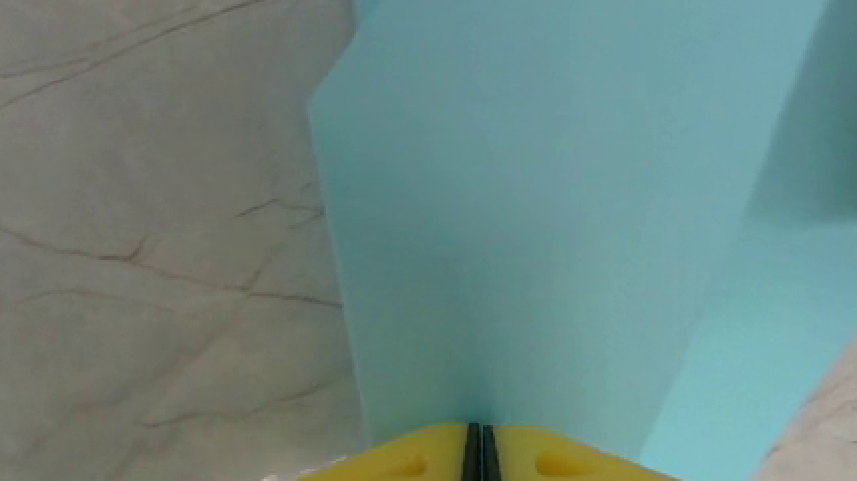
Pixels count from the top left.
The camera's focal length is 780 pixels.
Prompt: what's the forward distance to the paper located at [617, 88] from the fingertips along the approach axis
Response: 3.4 cm

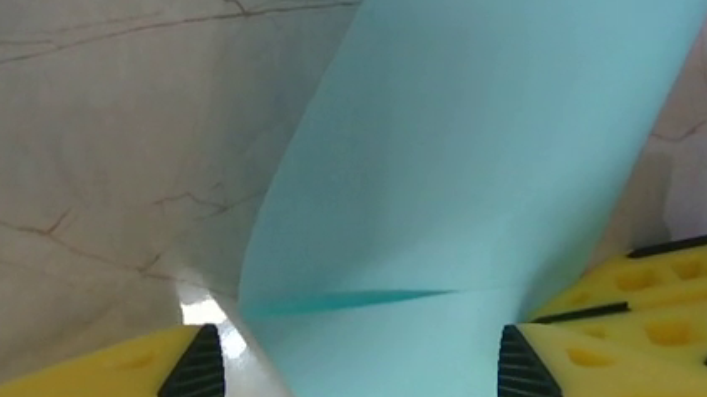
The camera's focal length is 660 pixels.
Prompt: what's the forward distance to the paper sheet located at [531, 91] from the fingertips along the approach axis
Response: 4.5 cm

